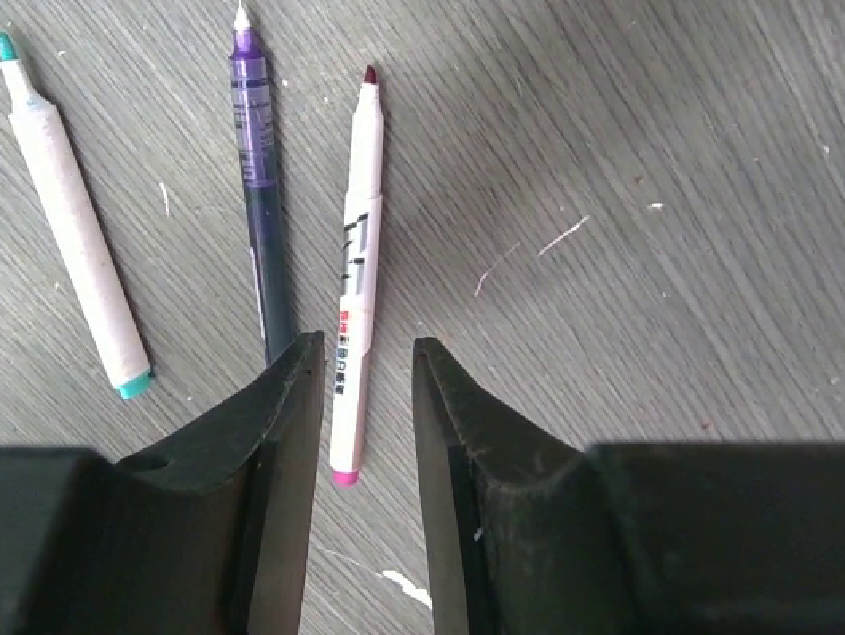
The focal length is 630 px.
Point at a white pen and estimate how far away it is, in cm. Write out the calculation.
Pixel: (35, 118)
Endpoints: (2, 32), (139, 393)
Size in the image = sqrt((139 - 2)**2 + (393 - 32)**2) = 386 px
True size ~ 11.2 cm
Distance = focal length * true size / size in the image = 630 * 11.2 / 386 = 18.3 cm
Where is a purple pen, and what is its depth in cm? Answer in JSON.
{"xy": [251, 86], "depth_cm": 15.9}
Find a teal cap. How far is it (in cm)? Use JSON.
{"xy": [131, 390], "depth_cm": 20.1}
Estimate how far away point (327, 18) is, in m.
0.16
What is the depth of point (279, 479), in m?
0.08
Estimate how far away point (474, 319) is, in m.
0.19
